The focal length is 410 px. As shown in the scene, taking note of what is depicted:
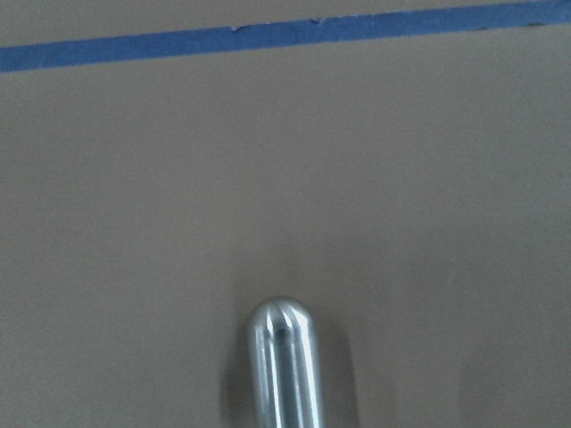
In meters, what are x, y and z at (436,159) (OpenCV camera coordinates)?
(0.059, -0.023, 0.163)

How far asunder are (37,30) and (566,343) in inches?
9.44

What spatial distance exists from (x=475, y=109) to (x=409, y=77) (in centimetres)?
2.9

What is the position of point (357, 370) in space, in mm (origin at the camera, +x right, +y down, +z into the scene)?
(27, 59, 159)

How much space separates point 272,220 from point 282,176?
0.02 meters

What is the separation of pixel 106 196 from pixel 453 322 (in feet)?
0.47

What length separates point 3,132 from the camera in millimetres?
159

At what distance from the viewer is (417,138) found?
16.3 centimetres

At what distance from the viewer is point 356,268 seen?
6.33 inches

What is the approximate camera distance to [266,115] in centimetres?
16.2

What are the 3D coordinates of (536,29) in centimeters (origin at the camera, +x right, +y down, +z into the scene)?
(10.0, -7.5, 16.5)

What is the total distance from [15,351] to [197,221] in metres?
0.09

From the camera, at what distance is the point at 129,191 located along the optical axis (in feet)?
0.52

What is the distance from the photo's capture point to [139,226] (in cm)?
15.9

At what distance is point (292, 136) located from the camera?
0.530ft

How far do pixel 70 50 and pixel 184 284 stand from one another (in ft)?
0.33

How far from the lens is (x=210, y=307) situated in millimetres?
159

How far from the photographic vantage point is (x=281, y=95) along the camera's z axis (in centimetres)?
16.2
